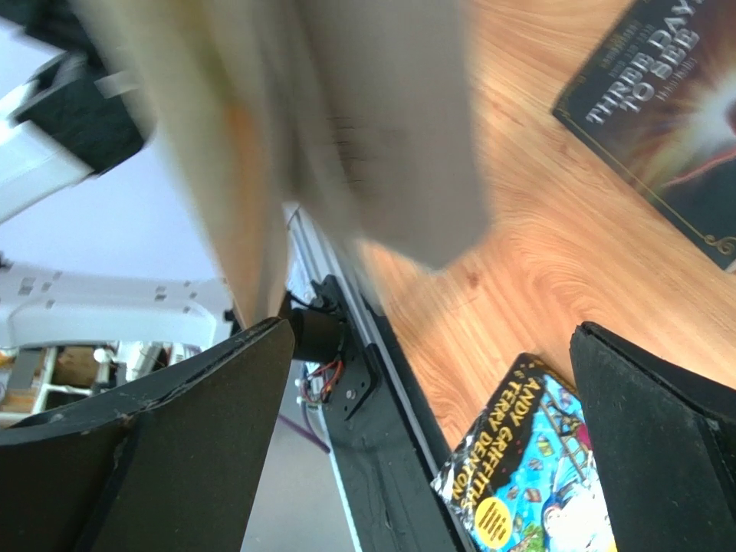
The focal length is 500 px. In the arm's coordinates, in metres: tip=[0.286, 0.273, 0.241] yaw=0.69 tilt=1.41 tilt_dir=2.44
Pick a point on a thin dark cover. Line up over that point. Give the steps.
Thin dark cover: pixel (729, 93)
Going straight down, the gripper lands at: (709, 416)
Error right in the image ~ 0.065 m
Error up in the image ~ 0.186 m
Image right, in the arm's axes = (cos(yaw), sin(yaw)) = (cos(0.69), sin(0.69)) = (0.771, 0.637)
Image up, in the arm's axes = (-sin(yaw), cos(yaw)) = (-0.637, 0.771)
Move = error right * image right + error up * image up = 0.065 * (0.771, 0.637) + 0.186 * (-0.637, 0.771) = (-0.068, 0.185) m
New position = tip + move = (0.286, 0.273) + (-0.068, 0.185) = (0.218, 0.458) m
Length of the move = sqrt((-0.068)**2 + 0.185**2) = 0.197 m
Lined up before the move (within 0.02 m)? 0.197 >= 0.02, so no
